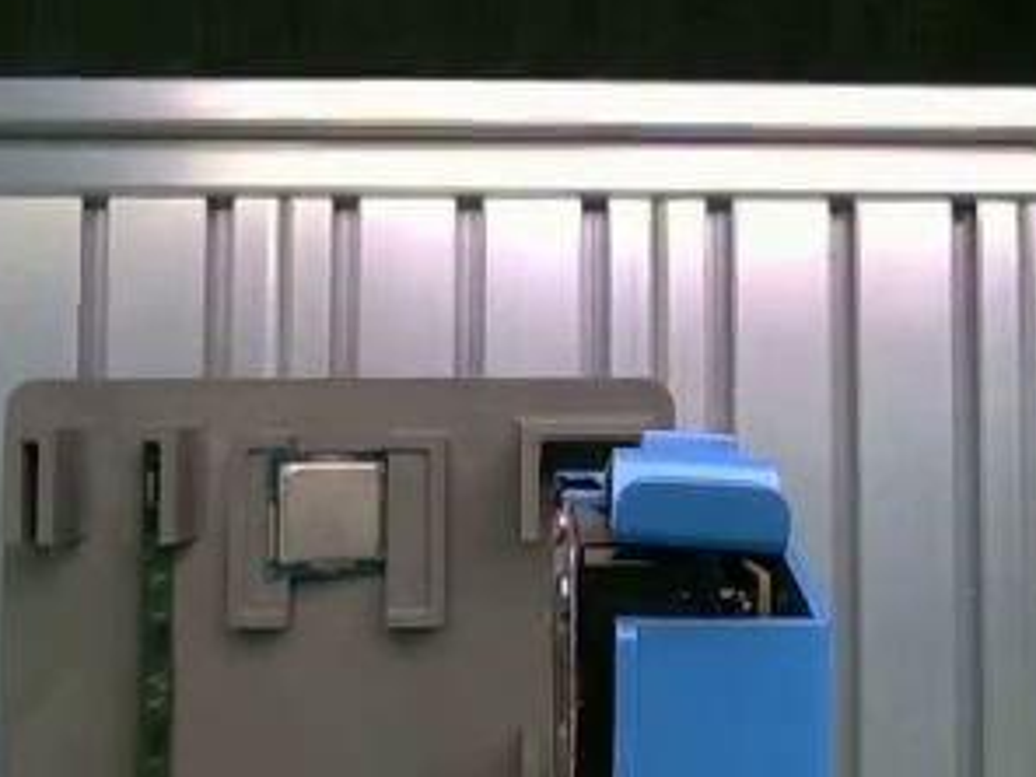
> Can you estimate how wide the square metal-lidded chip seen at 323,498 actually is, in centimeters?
3.1
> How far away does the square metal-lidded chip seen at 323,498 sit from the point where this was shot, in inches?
16.3
